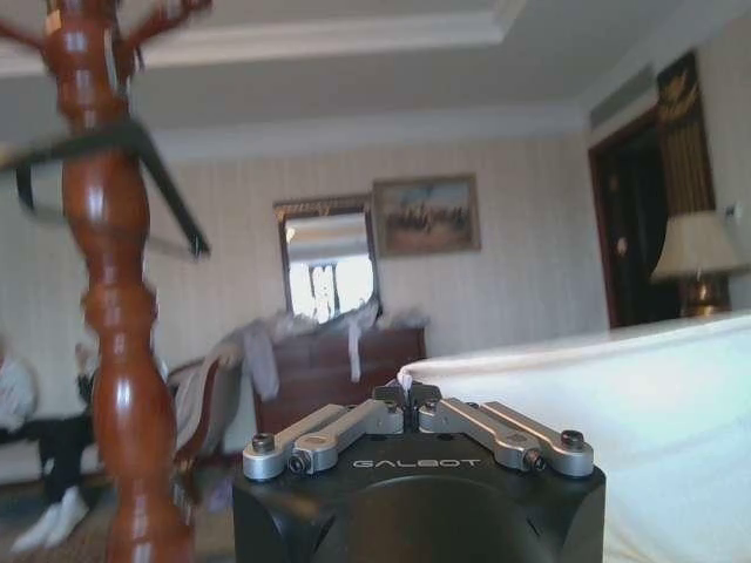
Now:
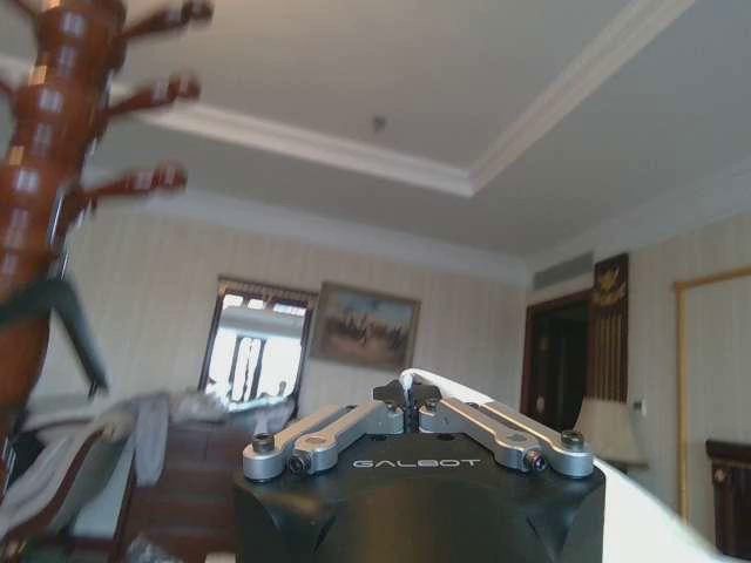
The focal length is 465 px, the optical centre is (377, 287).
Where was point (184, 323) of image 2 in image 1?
[257, 255]
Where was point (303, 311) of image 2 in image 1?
[362, 216]
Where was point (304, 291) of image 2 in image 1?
[357, 195]
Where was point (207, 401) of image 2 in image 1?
[298, 318]
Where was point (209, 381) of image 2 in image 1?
[294, 300]
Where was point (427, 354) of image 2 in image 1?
[494, 227]
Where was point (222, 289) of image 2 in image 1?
[280, 215]
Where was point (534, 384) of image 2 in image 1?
[611, 227]
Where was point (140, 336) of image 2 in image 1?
[222, 277]
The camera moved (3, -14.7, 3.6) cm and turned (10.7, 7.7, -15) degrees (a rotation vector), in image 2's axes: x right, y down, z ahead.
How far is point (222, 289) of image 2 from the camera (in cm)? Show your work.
In image 1: (280, 215)
Lens distortion: small
Corrected for the turn = (280, 215) rotated by (-10.7, -7.7, 15) degrees = (227, 269)
Disparity in y = 269 - 289 = -20 px
Pixels from centre = 269 - 287 = -18 px
Depth = (focal length * move down - pixels from centre * move ahead) / disparity = (465 * (-14.7) - (-18) * 3.6) / (-20) = (-6835.5 - (-64.8)) / (-20) = -6770.7 / (-20) = 338.5 cm
